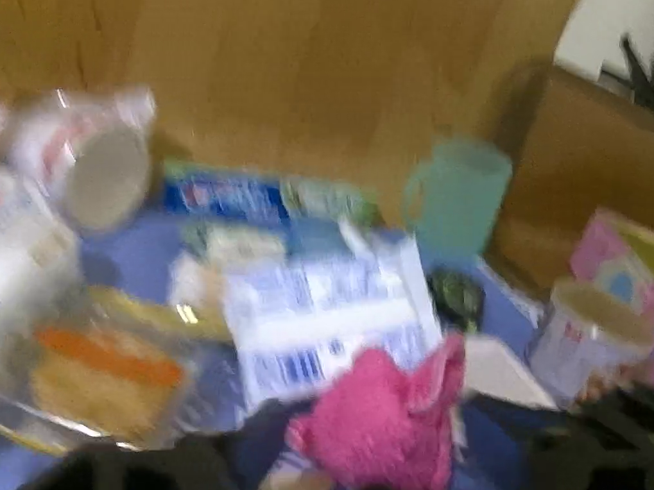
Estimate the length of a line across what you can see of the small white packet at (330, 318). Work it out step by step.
Actual span ≈ 10.1 cm
Edge pixels: (236, 342), (429, 295)
Apparent span = √((429 - 236)² + (342 - 295)²) = 199 px
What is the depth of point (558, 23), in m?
0.453
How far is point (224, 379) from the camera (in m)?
0.222
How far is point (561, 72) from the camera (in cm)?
48.2
